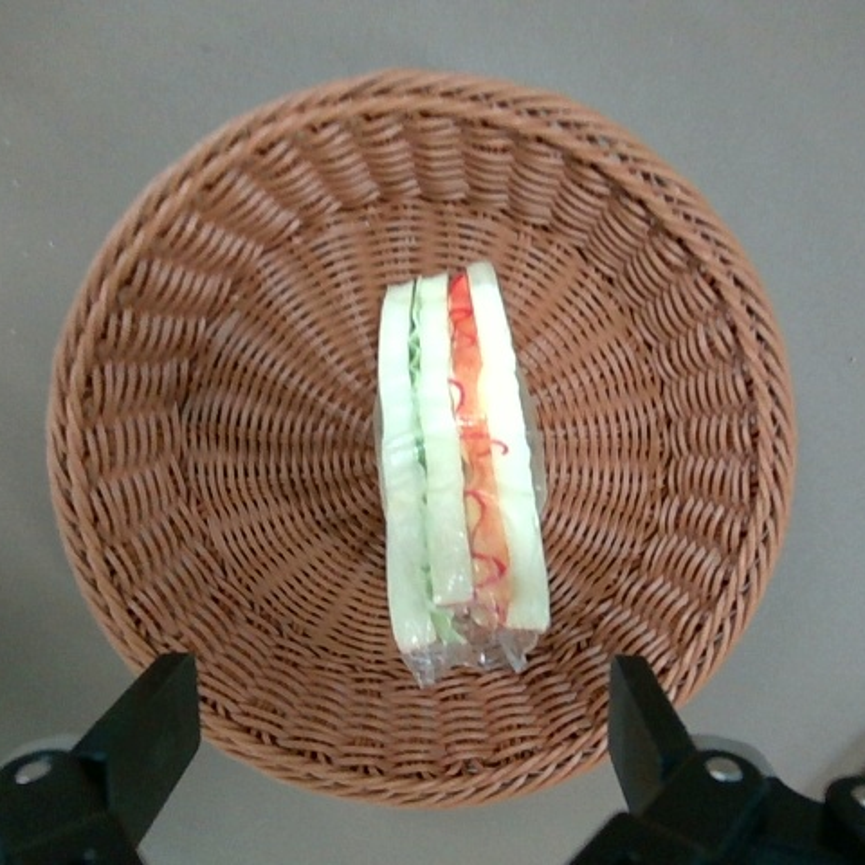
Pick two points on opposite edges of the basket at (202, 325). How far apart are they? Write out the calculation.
True span ≈ 28.9 cm
Edges: (114, 643), (729, 233)
Apparent span = sqrt((729 - 114)^2 + (643 - 233)^2) = 739 px
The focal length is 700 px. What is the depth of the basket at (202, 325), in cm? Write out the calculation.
Distance from the camera = focal length * true span / apparent span = 700 * 28.9 / 739 = 27.4 cm
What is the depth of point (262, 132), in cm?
25.0
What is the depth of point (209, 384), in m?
0.310
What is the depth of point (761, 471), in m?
0.270
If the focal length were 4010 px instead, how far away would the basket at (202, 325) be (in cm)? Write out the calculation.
Distance from the camera = focal length * true span / apparent span = 4010 * 28.9 / 739 = 156.8 cm
